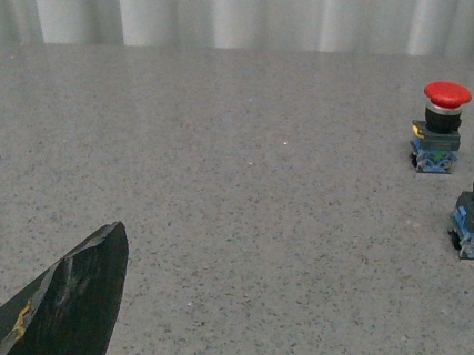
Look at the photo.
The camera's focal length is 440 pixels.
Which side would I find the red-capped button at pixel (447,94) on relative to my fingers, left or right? Right.
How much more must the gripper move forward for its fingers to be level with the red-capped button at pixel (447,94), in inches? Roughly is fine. Approx. 10in.
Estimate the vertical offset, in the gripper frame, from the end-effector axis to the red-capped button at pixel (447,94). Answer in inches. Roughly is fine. 3in down.
